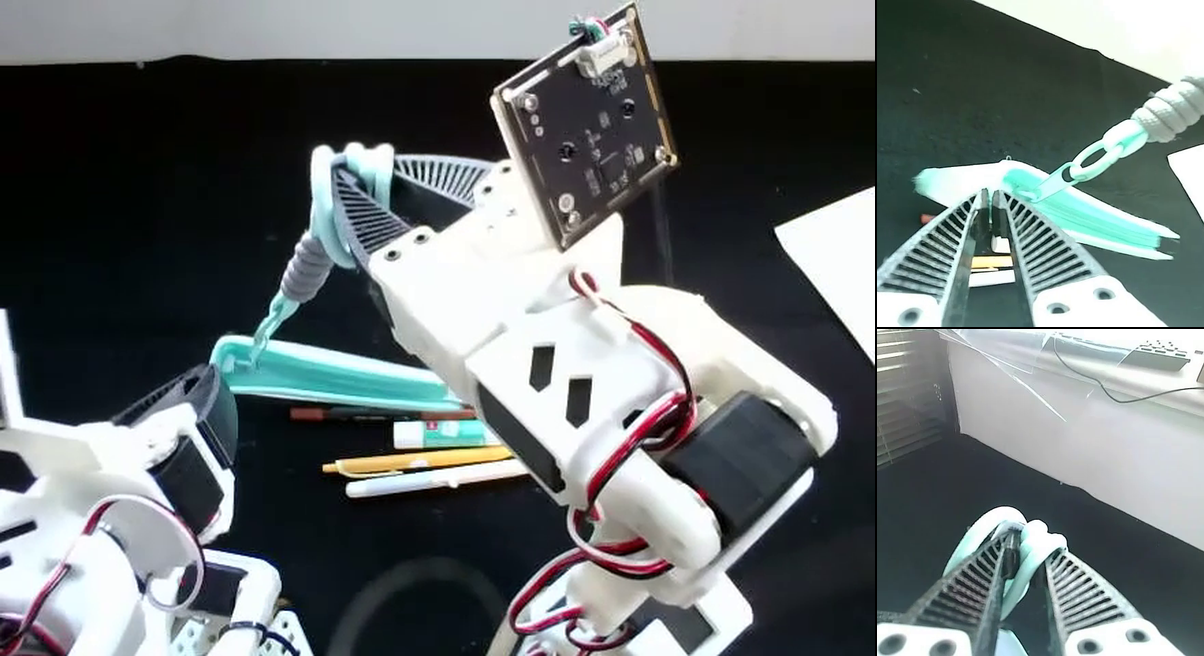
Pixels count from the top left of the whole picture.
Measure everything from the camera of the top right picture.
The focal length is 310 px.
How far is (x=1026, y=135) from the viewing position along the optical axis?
42.8 cm

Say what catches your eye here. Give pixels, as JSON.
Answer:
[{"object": "mint-green pouch", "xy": [1096, 221]}]

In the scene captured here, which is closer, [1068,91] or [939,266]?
[939,266]

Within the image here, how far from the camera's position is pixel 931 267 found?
88 mm

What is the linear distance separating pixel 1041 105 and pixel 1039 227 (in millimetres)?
361

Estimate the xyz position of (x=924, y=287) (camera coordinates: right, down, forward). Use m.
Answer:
(-0.031, 0.033, 0.082)

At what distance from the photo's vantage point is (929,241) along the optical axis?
94 mm

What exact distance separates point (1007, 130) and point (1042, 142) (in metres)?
0.052

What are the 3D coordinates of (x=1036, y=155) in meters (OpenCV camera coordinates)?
(-0.006, -0.011, 0.417)

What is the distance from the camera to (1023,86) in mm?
461

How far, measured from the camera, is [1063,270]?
8.7 cm

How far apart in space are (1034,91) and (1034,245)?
38.6cm

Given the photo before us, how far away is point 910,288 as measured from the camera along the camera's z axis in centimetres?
8.0

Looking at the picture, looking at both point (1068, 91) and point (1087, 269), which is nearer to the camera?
point (1087, 269)

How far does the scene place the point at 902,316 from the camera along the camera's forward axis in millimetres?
68

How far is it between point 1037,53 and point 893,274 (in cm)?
45.5

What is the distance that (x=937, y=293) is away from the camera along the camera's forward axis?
0.264 feet
